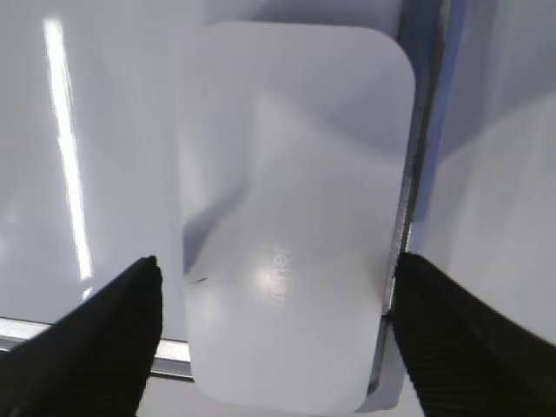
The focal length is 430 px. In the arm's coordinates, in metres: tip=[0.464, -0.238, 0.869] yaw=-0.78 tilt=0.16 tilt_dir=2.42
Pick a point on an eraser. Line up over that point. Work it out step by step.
Eraser: pixel (295, 217)
Going straight down, the gripper lands at: (278, 272)
Error right in the picture ≈ 0.005 m
Error up in the picture ≈ 0.018 m
Picture right, in the arm's axes = (cos(yaw), sin(yaw)) = (cos(-0.78), sin(-0.78)) = (0.711, -0.703)
Picture up, in the arm's axes = (-sin(yaw), cos(yaw)) = (0.703, 0.711)
Move = error right × picture right + error up × picture up = 0.005 × (0.711, -0.703) + 0.018 × (0.703, 0.711) = (0.016, 0.009) m
Goal = tip + move = (0.464, -0.238) + (0.016, 0.009) = (0.480, -0.229) m
Distance to move = √(0.016² + 0.009²) = 0.018 m
Lined up already (within 0.02 m)? 0.018 < 0.02, so yes
